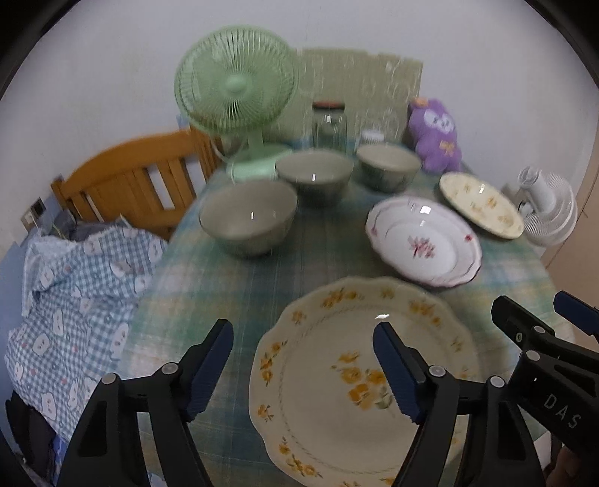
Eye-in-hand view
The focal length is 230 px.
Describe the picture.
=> Two gripper arms reach over a plaid-covered table set with bowls and floral plates, with fans, a jar and a plush toy around them.
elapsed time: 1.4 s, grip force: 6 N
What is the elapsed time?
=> 1.4 s
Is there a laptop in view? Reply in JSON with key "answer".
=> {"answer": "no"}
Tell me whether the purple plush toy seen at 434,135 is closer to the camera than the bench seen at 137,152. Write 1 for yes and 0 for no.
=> 1
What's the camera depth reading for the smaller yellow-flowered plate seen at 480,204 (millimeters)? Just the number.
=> 375
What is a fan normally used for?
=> Moving air to cool people
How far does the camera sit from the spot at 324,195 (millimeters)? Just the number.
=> 334
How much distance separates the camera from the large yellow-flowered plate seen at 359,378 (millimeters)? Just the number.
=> 193
